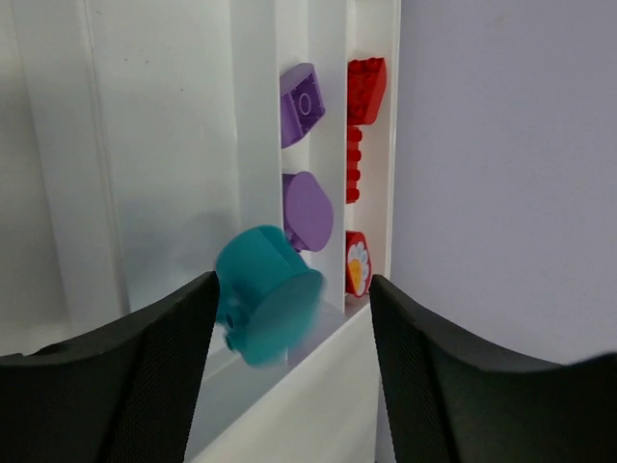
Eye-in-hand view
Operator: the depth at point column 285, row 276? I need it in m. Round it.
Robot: About 0.16m.
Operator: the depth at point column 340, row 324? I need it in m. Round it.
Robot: About 0.28m.
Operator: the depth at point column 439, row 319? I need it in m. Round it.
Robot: About 0.10m.
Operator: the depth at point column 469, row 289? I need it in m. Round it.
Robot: About 0.46m.
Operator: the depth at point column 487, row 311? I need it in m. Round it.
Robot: About 0.46m.
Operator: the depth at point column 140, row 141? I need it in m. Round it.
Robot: About 0.17m.
